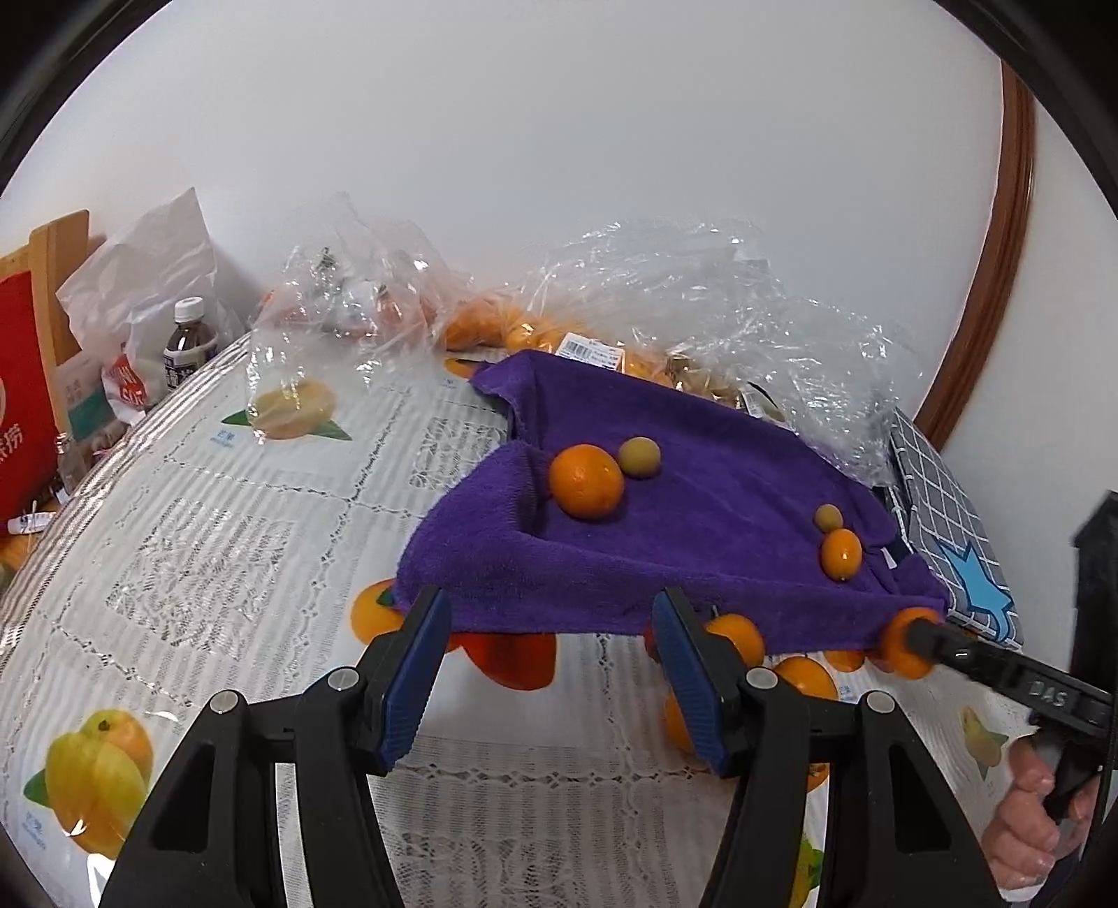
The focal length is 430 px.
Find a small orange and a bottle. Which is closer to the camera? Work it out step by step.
Small orange: pixel (584, 477), depth ≈ 21.5 cm
Bottle: pixel (195, 351), depth ≈ 27.1 cm
Depths: 21.5 < 27.1
Answer: small orange
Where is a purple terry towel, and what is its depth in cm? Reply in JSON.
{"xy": [724, 528], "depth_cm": 26.1}
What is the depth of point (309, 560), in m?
0.163
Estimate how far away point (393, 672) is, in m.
0.077
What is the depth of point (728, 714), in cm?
6.7
